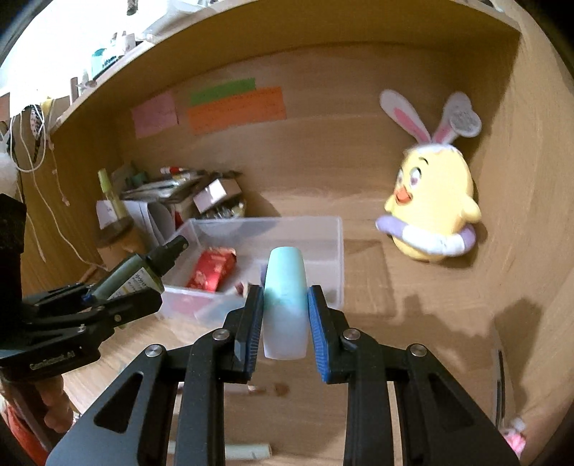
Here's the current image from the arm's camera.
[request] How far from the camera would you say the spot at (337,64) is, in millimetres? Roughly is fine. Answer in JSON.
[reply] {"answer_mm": 282}
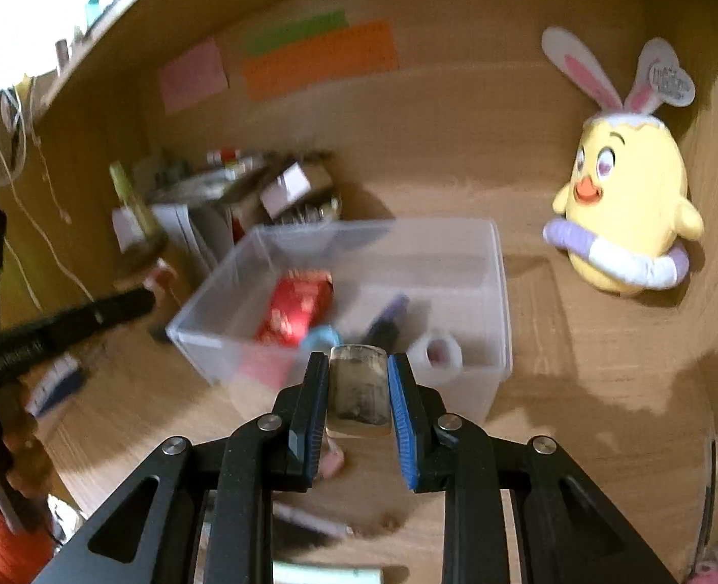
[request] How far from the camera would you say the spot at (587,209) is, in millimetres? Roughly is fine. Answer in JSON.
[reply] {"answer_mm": 219}
